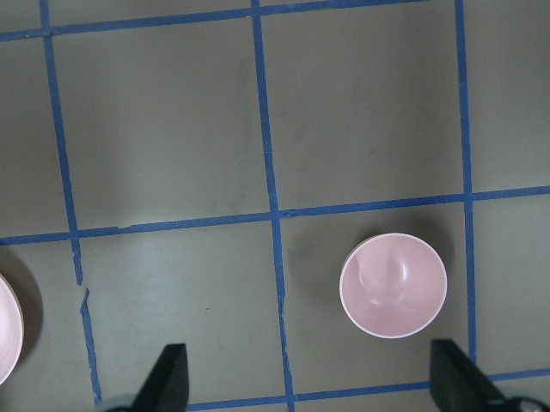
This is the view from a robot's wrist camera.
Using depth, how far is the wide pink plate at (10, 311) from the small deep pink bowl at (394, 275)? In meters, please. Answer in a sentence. Taking depth into account, the wide pink plate at (10, 311) and the small deep pink bowl at (394, 275) are 0.466 m apart.
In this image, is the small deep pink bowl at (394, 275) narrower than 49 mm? No
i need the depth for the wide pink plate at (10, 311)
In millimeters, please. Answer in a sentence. The distance from the camera to the wide pink plate at (10, 311) is 478 mm.
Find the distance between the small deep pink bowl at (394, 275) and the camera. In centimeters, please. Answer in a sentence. Along the camera's viewing axis, the small deep pink bowl at (394, 275) is 49.0 cm out.
